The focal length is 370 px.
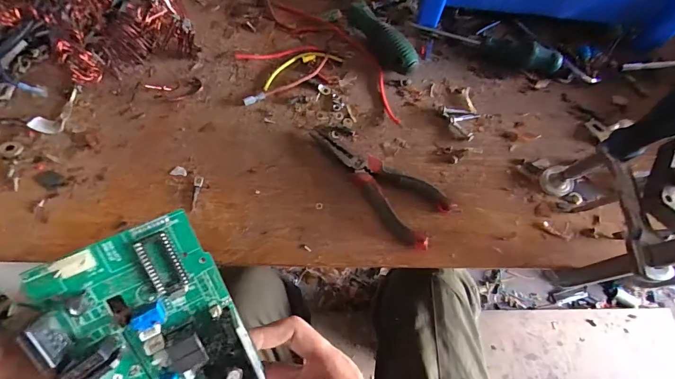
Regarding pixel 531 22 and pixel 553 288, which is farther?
pixel 553 288

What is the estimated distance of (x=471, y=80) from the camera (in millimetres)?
413

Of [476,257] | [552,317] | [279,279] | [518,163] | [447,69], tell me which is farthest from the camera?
[552,317]

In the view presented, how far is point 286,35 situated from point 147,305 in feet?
1.083

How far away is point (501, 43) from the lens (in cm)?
41.1

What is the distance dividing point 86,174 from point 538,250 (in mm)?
438

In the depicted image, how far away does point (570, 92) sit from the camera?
41.3 cm

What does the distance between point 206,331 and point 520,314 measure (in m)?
1.006

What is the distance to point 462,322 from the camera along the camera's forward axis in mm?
457

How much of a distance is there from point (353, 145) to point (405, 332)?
248 mm

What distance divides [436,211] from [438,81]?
15.9 centimetres

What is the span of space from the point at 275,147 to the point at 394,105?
0.137 m

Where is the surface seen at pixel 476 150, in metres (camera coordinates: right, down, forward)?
(0.143, -0.040, 0.377)

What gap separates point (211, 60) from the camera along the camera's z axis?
1.355 feet

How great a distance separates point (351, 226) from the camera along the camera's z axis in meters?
0.336

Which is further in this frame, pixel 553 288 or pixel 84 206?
pixel 553 288

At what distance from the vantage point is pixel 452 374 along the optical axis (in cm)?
42.2

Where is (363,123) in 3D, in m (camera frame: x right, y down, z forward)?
(0.027, -0.070, 0.388)

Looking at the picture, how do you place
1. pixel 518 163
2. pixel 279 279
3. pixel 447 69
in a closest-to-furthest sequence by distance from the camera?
pixel 518 163
pixel 447 69
pixel 279 279

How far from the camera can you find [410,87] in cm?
40.7

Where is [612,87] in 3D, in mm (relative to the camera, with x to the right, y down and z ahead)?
(308, -115, 412)

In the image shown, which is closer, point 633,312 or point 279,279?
point 279,279

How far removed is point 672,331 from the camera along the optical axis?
1031 mm
